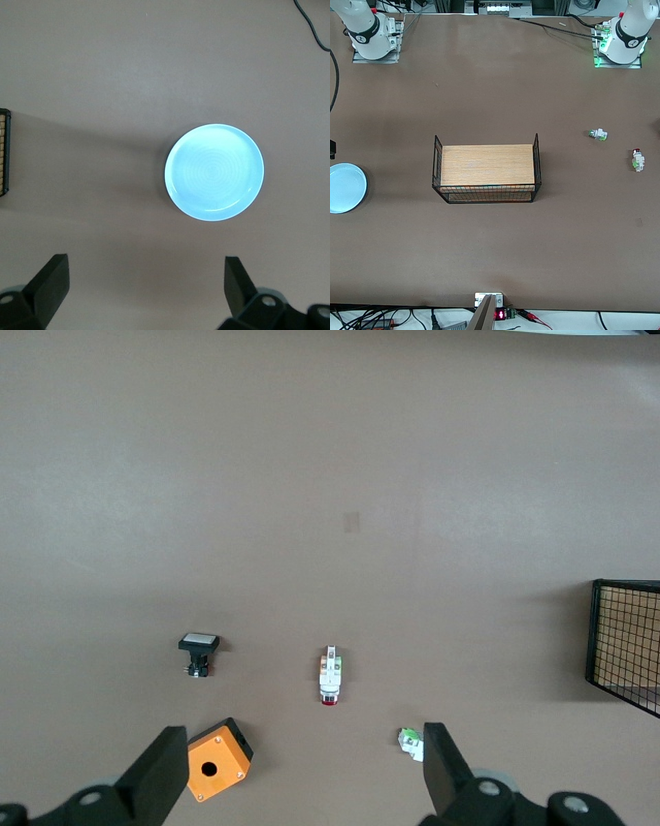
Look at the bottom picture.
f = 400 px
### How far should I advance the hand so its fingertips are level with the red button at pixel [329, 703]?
0.409 metres

